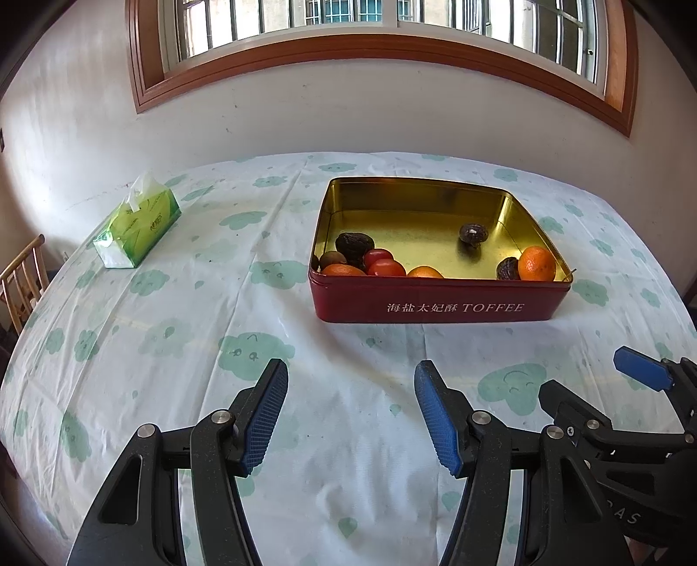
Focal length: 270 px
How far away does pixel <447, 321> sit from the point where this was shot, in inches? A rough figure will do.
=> 8 inches from the camera.
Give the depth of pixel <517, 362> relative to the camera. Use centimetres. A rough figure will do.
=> I'd say 19 centimetres.
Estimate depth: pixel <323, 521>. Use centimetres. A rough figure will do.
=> About 12 centimetres.
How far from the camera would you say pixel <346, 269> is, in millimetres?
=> Roughly 206 millimetres.
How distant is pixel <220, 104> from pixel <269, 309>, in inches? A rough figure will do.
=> 26 inches
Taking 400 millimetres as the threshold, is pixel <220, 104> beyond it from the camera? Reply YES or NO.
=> YES.
